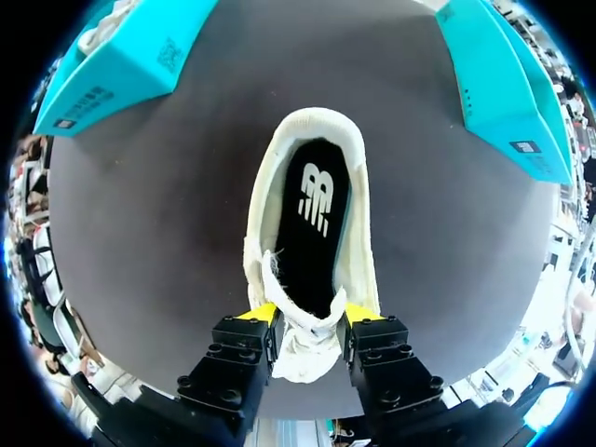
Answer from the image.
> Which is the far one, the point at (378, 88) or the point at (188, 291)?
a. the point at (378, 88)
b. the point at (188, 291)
b
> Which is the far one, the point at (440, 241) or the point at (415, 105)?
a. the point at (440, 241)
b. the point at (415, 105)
a
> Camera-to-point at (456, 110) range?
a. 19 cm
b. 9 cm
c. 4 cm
a
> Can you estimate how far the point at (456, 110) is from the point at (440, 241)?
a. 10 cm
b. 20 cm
b
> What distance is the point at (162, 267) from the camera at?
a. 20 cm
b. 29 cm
a
